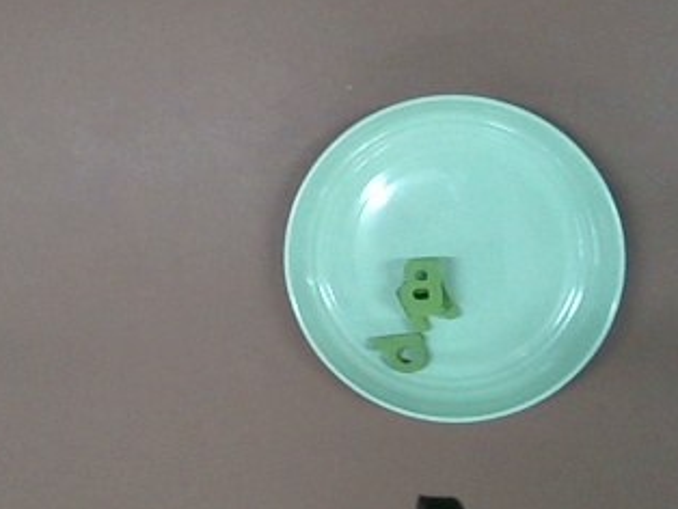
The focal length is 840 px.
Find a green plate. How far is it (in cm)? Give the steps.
Position in the image: (465, 180)
Edge pixels: (286, 258), (622, 258)
Size in the image = 622 - 286 = 336 px
Real size ≈ 19.8 cm
Depth = focal length · real size / size in the image = 840 · 19.8 / 336 = 49.5 cm
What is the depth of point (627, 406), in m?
0.508
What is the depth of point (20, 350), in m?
0.620
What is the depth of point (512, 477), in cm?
53.0
